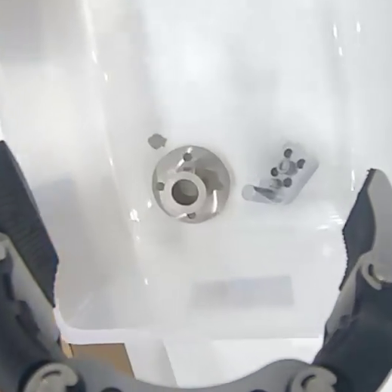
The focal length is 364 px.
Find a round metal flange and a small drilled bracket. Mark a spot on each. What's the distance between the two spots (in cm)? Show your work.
Round metal flange: pixel (189, 193), depth ≈ 25.1 cm
Small drilled bracket: pixel (281, 182), depth ≈ 24.3 cm
Offset in the image plane ≈ 6.2 cm
Depth offset = 25.1 − 24.3 = 0.8 cm
Distance = √(offset in the image plane² + depth offset²) = √(6.2² + 0.8²) = 6.3 cm
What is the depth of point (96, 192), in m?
0.27
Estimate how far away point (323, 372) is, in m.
0.06
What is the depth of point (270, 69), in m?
0.23
